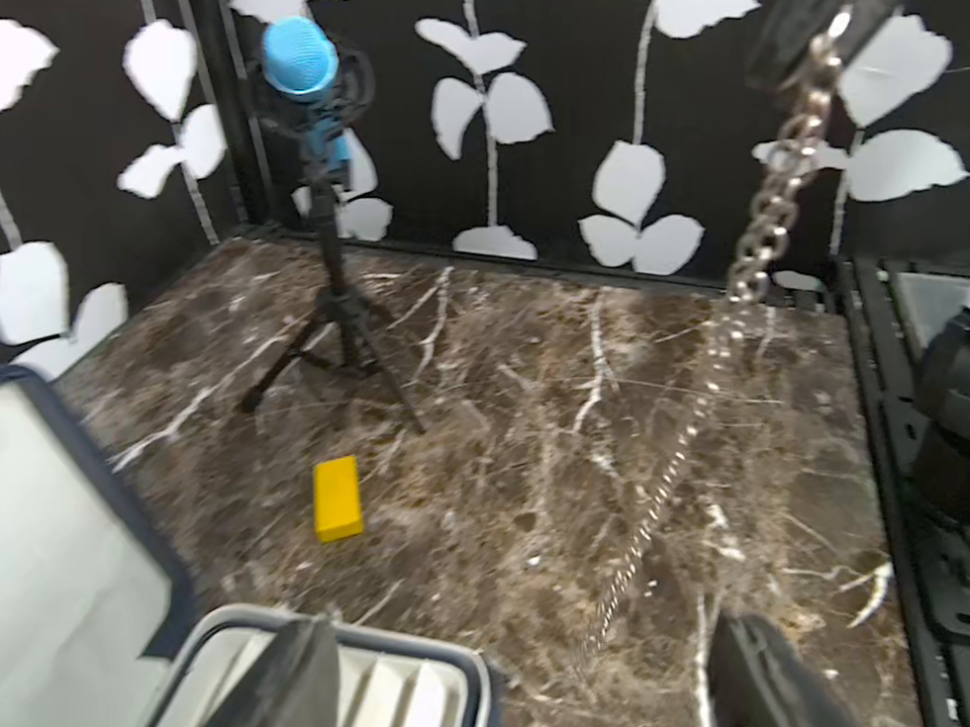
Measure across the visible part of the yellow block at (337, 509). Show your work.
True size ≈ 5.8 cm
Opposite edges: (331, 460), (341, 538)
Apparent size = √((341 − 331)² + (538 − 460)²) = 79 px
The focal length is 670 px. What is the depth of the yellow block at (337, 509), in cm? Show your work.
Distance = focal length × true size / apparent size = 670 × 5.8 / 79 = 49.2 cm
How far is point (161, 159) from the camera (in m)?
0.75
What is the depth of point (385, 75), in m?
0.78
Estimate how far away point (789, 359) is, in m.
0.60
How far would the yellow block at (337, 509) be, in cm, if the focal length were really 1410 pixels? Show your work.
Distance = focal length × true size / apparent size = 1410 × 5.8 / 79 = 103.5 cm
